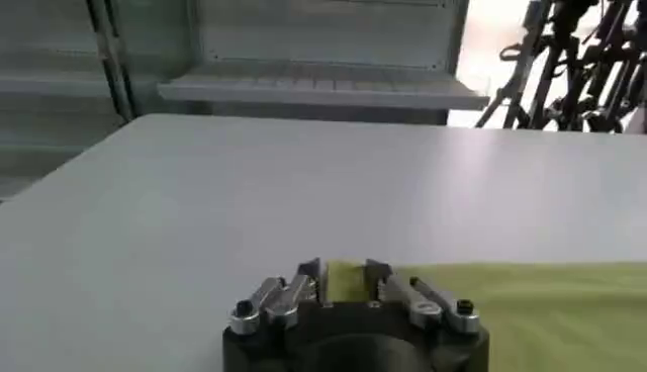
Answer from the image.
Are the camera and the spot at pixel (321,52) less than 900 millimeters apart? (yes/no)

No

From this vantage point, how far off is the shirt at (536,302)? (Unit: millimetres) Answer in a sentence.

That's 209 millimeters.

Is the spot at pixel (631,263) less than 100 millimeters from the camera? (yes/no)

No

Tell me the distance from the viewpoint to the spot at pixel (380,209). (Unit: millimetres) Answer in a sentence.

It's about 296 millimeters away.

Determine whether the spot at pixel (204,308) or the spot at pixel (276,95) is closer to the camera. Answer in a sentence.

Pretty sure it's the spot at pixel (204,308).

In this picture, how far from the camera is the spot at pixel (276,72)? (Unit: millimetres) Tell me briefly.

Looks like 1064 millimeters.

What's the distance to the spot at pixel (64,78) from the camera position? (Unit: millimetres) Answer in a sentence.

Its depth is about 908 millimeters.

